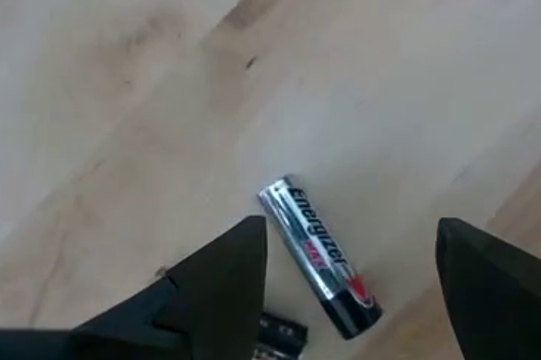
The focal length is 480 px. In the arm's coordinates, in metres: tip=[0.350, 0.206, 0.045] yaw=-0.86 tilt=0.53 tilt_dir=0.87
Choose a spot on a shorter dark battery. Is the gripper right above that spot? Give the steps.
Shorter dark battery: at (278, 337)
Where the gripper would land: (356, 240)
Gap right in the picture ≈ -0.023 m
Gap up in the picture ≈ -0.028 m
Picture right, in the arm's axes = (cos(yaw), sin(yaw)) = (cos(-0.86), sin(-0.86)) = (0.652, -0.758)
Picture up, in the arm's axes = (-sin(yaw), cos(yaw)) = (0.758, 0.652)
Move = gap right × picture right + gap up × picture up = -0.023 × (0.652, -0.758) + (-0.028) × (0.758, 0.652) = (-0.036, -0.001) m
New position = tip + move = (0.350, 0.206) + (-0.036, -0.001) = (0.314, 0.205) m
Distance to move = √((-0.036)² + (-0.001)²) = 0.036 m
Lined up (within 0.02 m)? 0.036 ≥ 0.02, so no
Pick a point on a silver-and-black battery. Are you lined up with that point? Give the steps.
Silver-and-black battery: at (319, 256)
Where the gripper would land: (356, 240)
Gap right in the picture ≈ -0.011 m
Gap up in the picture ≈ -0.005 m
Picture right, in the arm's axes = (cos(yaw), sin(yaw)) = (cos(-0.86), sin(-0.86)) = (0.652, -0.758)
Picture up, in the arm's axes = (-sin(yaw), cos(yaw)) = (0.758, 0.652)
Move = gap right × picture right + gap up × picture up = -0.011 × (0.652, -0.758) + (-0.005) × (0.758, 0.652) = (-0.011, 0.005) m
New position = tip + move = (0.350, 0.206) + (-0.011, 0.005) = (0.339, 0.211) m
Distance to move = √((-0.011)² + 0.005²) = 0.012 m
Lined up (within 0.02 m)? 0.012 < 0.02, so yes
